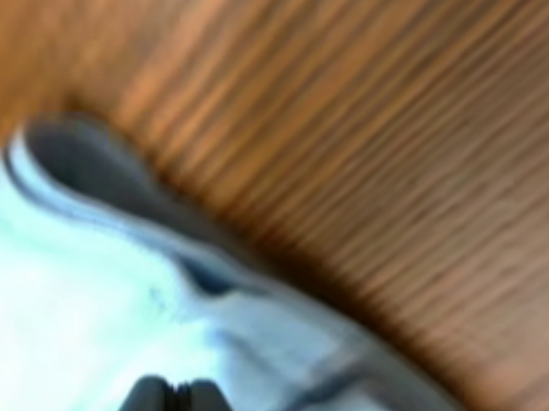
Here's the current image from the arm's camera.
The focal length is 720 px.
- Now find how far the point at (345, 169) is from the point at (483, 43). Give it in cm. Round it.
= 3
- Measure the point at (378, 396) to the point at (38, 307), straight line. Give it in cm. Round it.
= 7
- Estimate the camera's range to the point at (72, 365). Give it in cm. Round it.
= 16
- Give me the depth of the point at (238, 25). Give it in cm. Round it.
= 12
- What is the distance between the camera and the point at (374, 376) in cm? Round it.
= 14
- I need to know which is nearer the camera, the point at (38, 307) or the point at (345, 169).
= point at (345, 169)
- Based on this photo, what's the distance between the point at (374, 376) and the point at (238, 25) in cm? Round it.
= 7
